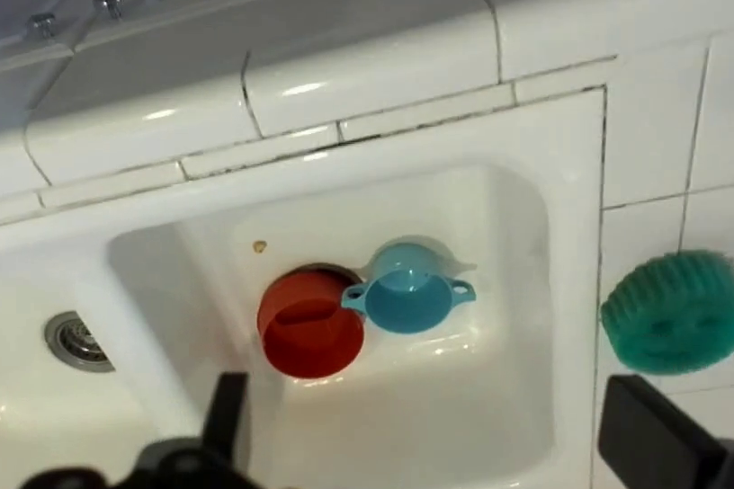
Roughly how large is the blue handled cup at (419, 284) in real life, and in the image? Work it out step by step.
Real span ≈ 10.3 cm
Edges: (379, 326), (442, 260)
Apparent span = sqrt((442 - 379)^2 + (326 - 260)^2) = 91 px
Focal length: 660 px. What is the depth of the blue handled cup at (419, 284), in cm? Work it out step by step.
Distance from the camera = focal length * real span / apparent span = 660 * 10.3 / 91 = 74.7 cm
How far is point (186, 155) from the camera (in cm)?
44.6
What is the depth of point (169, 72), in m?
0.46
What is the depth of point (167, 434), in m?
0.72
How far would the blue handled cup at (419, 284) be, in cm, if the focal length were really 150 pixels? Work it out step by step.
Distance from the camera = focal length * real span / apparent span = 150 * 10.3 / 91 = 17.0 cm
